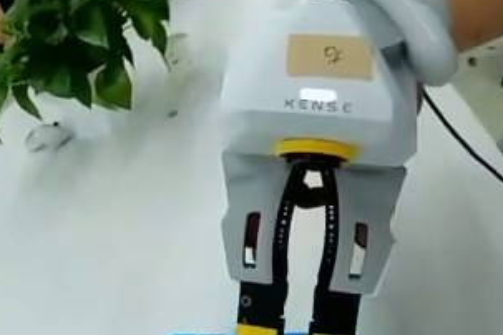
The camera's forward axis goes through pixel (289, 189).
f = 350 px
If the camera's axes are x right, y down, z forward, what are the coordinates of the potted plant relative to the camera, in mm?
-291, -224, 367
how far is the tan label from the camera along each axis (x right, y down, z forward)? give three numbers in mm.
7, -37, 99
